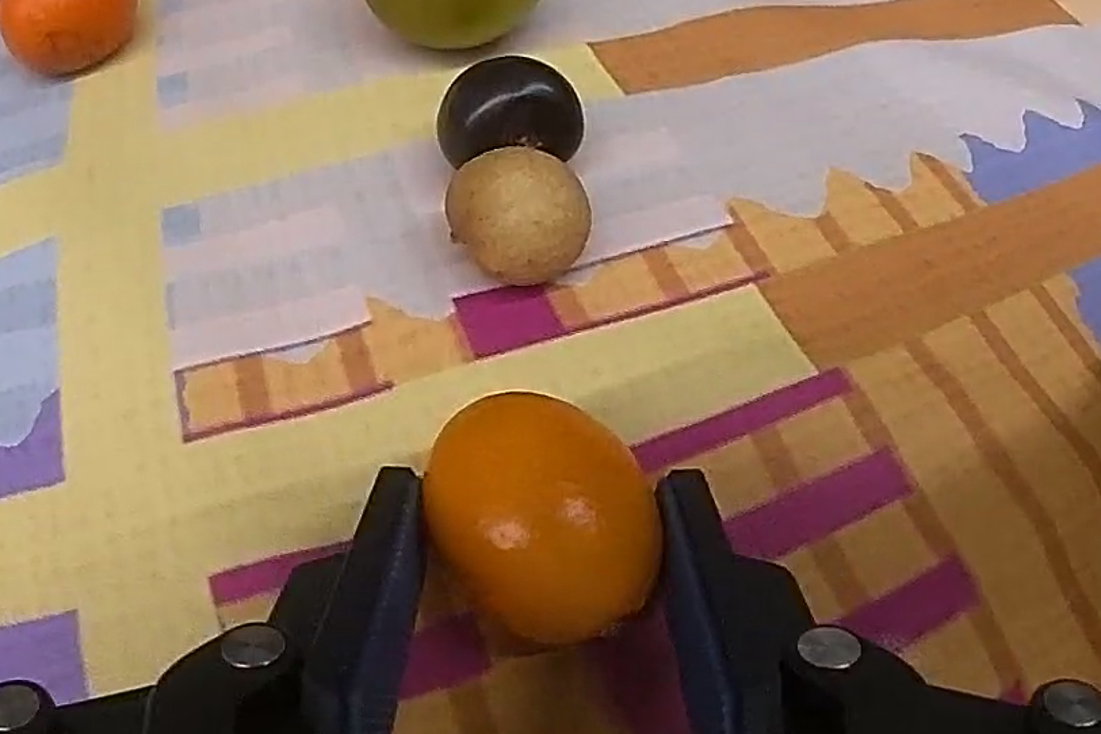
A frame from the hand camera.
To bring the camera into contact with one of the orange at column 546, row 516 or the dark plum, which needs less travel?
the orange
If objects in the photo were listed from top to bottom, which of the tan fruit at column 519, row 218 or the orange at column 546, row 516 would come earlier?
the tan fruit
